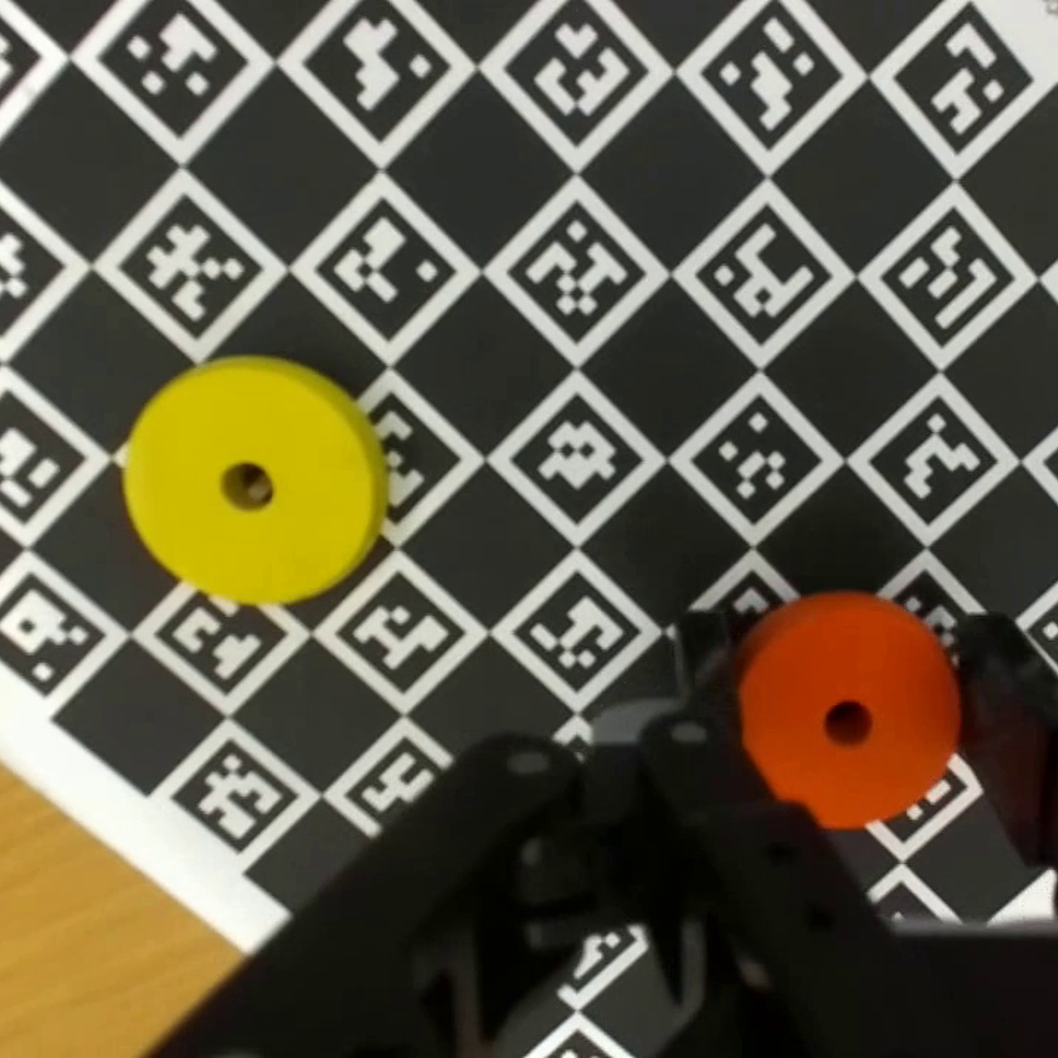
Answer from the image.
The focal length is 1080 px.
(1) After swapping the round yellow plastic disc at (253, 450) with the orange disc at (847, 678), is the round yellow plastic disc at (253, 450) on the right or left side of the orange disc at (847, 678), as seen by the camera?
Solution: Right
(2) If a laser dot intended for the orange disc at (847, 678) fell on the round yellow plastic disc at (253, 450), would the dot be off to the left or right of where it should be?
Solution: Left
